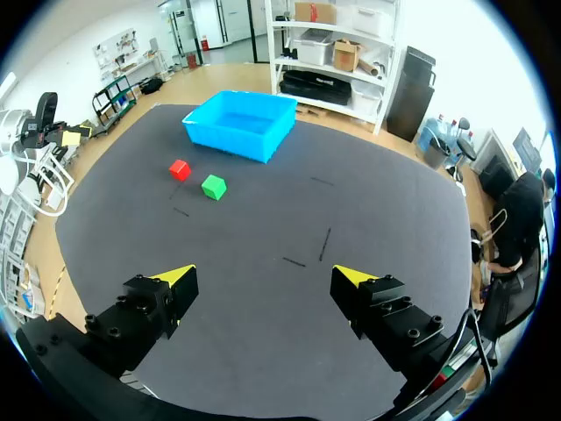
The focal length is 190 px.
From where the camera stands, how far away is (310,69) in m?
1.525

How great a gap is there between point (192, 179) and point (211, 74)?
3.197m

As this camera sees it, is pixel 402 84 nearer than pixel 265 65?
Yes

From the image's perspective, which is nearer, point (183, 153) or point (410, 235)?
point (410, 235)

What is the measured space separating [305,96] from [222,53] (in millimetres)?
2489

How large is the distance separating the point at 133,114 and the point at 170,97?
0.701 m

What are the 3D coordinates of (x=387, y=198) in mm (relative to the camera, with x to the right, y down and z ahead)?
(229, -12, 312)

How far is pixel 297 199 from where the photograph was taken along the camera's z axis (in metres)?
0.323

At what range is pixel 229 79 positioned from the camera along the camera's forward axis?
227.7 centimetres

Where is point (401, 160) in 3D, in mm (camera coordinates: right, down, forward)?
(319, -108, 366)

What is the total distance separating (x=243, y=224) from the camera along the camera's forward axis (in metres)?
0.304

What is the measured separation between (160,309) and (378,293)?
94 mm

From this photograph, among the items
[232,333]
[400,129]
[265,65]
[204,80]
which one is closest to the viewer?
[232,333]

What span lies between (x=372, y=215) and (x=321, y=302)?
176 millimetres

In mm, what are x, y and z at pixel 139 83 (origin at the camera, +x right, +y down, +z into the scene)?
(-2621, -2423, 2401)

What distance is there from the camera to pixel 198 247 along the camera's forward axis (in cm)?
28.4

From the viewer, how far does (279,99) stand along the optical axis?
1.299 ft

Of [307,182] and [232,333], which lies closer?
[232,333]

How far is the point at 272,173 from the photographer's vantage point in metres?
0.360

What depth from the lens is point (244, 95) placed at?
1.387 feet

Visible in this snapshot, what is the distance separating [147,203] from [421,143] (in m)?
2.077

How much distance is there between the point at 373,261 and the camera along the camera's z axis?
0.253 m

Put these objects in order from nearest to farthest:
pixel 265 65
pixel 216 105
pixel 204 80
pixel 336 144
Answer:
pixel 336 144 → pixel 216 105 → pixel 204 80 → pixel 265 65
